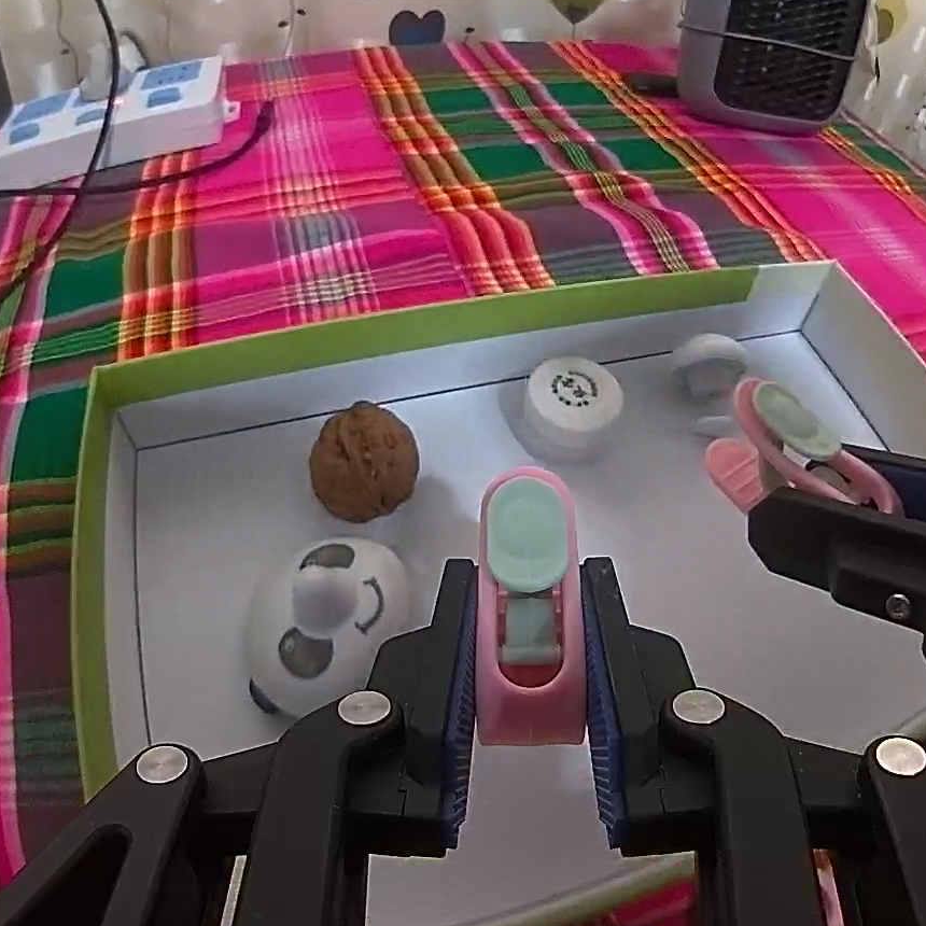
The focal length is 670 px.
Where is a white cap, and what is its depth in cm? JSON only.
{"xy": [573, 403], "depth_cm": 17.8}
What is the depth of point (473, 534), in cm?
17.0
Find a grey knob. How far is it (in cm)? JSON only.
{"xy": [707, 368], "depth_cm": 19.5}
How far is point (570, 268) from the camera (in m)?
0.249
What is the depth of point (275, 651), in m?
0.125
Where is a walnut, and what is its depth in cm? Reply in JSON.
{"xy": [363, 457], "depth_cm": 15.6}
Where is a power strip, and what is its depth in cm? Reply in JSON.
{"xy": [87, 117], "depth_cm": 26.0}
